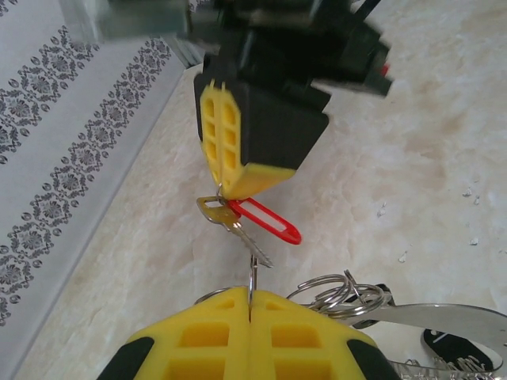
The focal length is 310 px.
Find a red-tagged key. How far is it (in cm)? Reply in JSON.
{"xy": [249, 207], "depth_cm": 17.6}
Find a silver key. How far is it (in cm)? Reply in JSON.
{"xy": [223, 215], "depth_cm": 17.0}
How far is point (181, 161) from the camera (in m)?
0.549
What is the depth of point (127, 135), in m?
0.682
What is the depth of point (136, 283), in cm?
42.9
